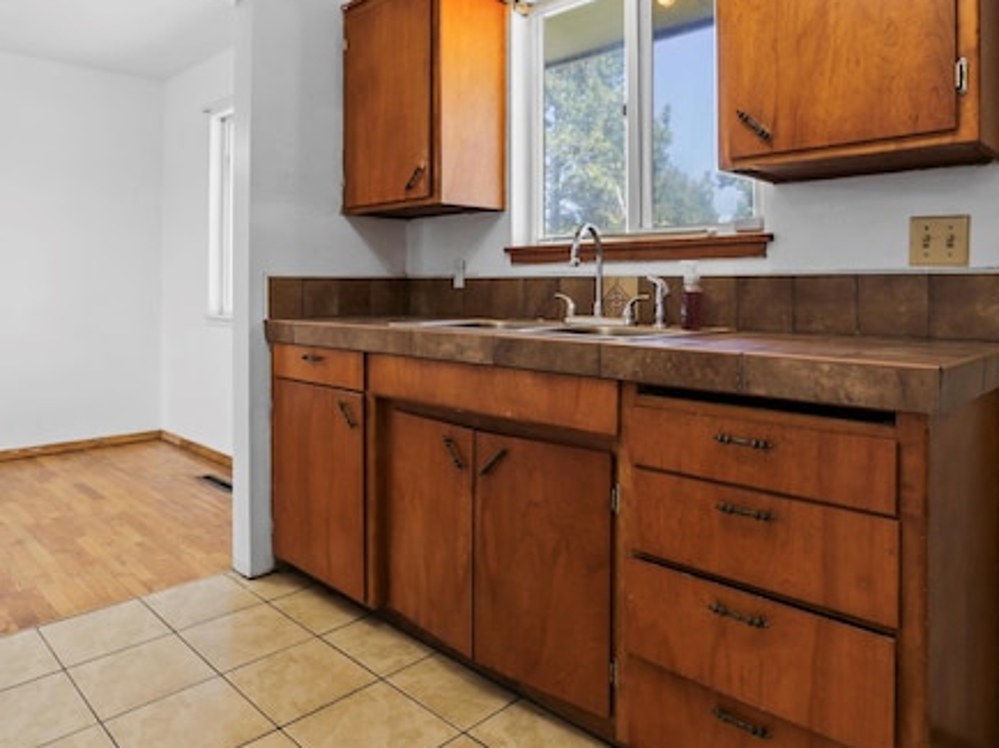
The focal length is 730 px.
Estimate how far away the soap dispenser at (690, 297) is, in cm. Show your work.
Edges: (694, 266), (690, 330)
Actual size ≈ 17.5 cm
Apparent size = √((694 − 690)² + (330 − 266)²) = 64 px
Depth = focal length × actual size ÷ apparent size = 730 × 17.5 ÷ 64 = 199.6 cm
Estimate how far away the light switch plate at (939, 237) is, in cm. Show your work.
Edges: (908, 240), (970, 240)
Actual size ≈ 13.7 cm
Apparent size = 970 − 908 = 62 px
Depth = focal length × actual size ÷ apparent size = 730 × 13.7 ÷ 62 = 161.3 cm
